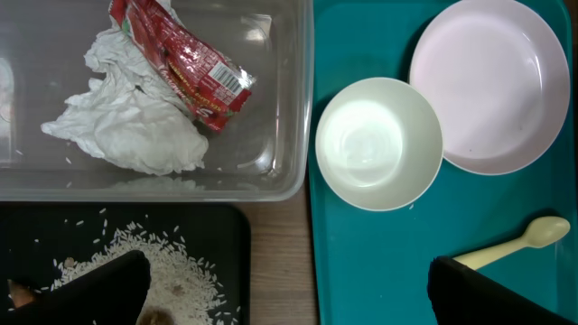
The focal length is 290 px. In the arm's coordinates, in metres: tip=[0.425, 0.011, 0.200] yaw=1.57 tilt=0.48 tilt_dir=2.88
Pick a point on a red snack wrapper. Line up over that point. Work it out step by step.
Red snack wrapper: pixel (211, 84)
Spot straight below the gripper: (261, 198)
Gap right in the image ≈ -0.047 m
Gap up in the image ≈ 0.106 m
Image right, in the arm's axes = (cos(yaw), sin(yaw)) = (cos(1.57), sin(1.57)) = (0.001, 1.000)
Image up, in the arm's axes = (-sin(yaw), cos(yaw)) = (-1.000, 0.001)
Move = gap right × image right + gap up × image up = -0.047 × (0.001, 1.000) + 0.106 × (-1.000, 0.001) = (-0.106, -0.047) m
Goal = tip + move = (0.425, 0.011) + (-0.106, -0.047) = (0.319, -0.036) m
Distance to move = √((-0.106)² + (-0.047)²) = 0.116 m
Lined up before the move (within 0.02 m)? 0.116 ≥ 0.02, so no
